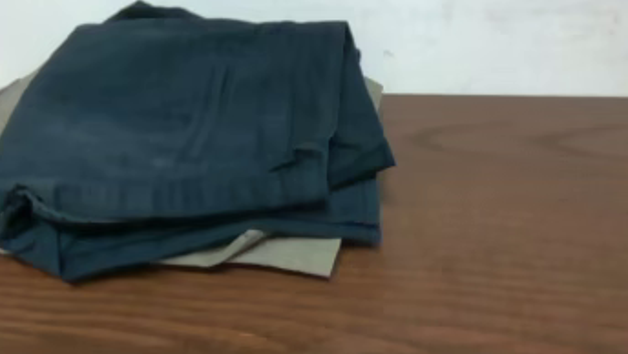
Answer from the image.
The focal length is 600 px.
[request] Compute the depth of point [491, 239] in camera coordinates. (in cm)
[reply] ~40.4 cm.
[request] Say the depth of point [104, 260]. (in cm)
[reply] ~35.5 cm.
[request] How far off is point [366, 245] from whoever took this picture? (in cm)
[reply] ~40.1 cm.
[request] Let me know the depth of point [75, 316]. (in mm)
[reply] ~349 mm.
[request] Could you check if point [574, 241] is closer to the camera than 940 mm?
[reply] Yes.
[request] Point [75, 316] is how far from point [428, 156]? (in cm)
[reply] ~30.0 cm.
